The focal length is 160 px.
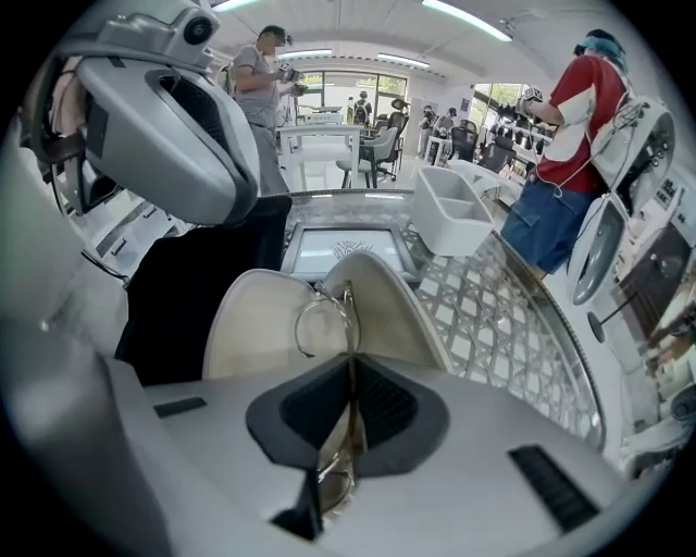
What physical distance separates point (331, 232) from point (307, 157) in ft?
3.928

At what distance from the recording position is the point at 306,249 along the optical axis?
0.665ft

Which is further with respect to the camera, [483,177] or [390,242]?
[483,177]

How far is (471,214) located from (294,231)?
0.272 m

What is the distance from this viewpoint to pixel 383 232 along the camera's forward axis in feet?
0.751

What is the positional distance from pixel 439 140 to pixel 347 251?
377.1 centimetres

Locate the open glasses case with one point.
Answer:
(256, 326)

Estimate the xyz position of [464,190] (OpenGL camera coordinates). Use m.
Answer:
(0.186, 0.139, -0.226)

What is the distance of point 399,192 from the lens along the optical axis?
35.8 cm

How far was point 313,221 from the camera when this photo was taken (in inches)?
10.95

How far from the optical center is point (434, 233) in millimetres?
206

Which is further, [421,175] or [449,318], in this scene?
[421,175]

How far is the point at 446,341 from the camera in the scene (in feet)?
0.497

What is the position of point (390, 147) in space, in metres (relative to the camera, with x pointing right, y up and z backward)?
(0.313, 1.079, -1.175)

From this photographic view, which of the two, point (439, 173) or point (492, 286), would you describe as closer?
point (492, 286)

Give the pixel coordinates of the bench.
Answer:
(511, 316)

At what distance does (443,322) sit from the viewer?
0.541 ft

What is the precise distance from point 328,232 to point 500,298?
0.867 feet

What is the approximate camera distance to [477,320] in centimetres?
16.5
